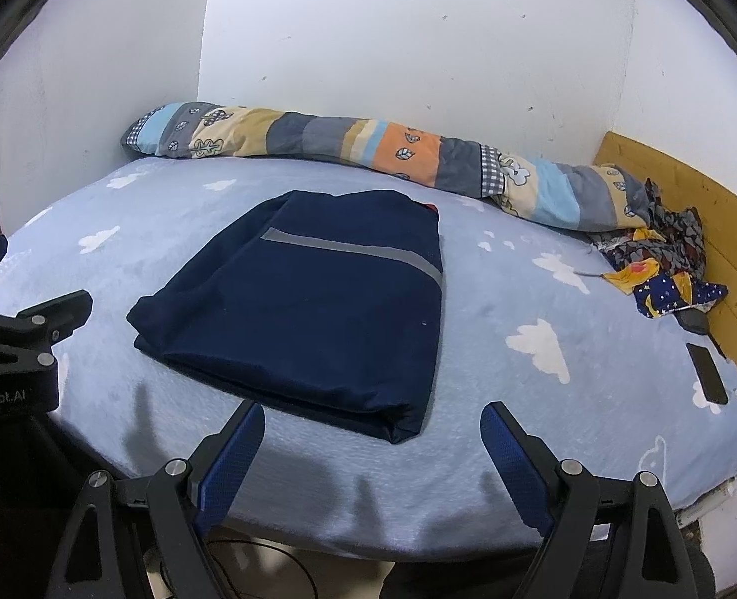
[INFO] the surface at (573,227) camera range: 67.6 centimeters.
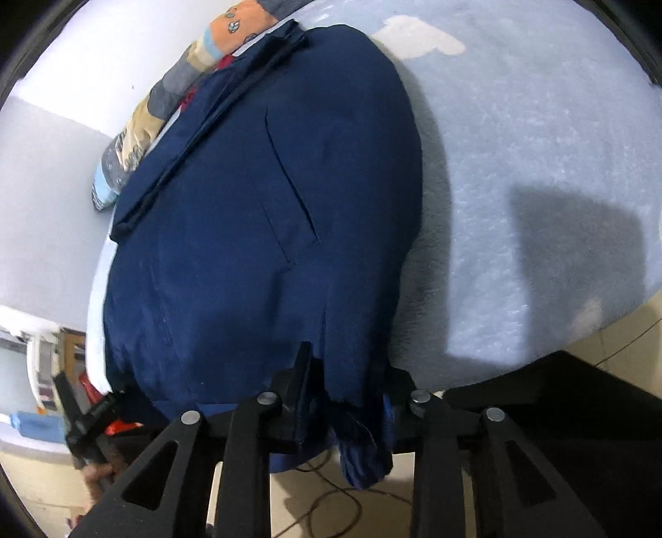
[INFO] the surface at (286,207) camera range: 15.5 centimeters.
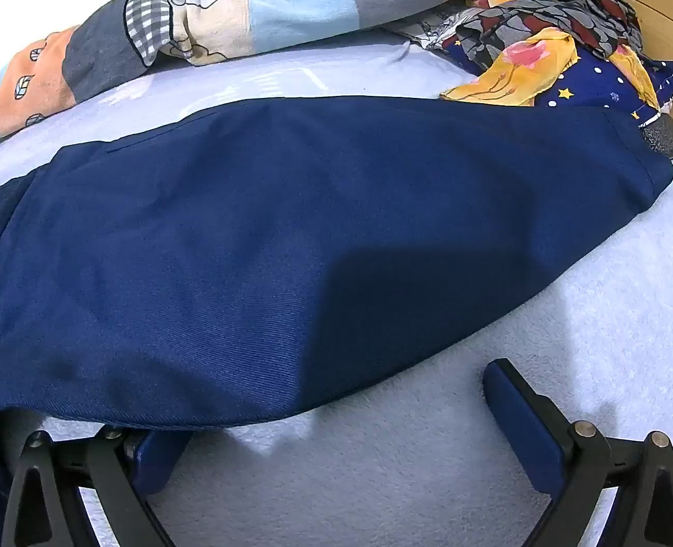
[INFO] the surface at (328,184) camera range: 13.6 centimeters.
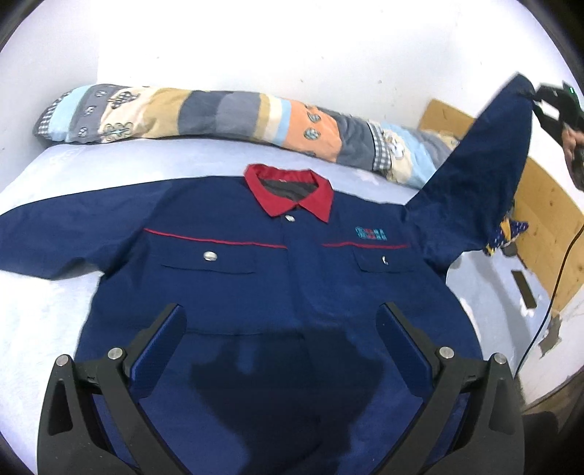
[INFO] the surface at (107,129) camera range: 45.4 centimeters.
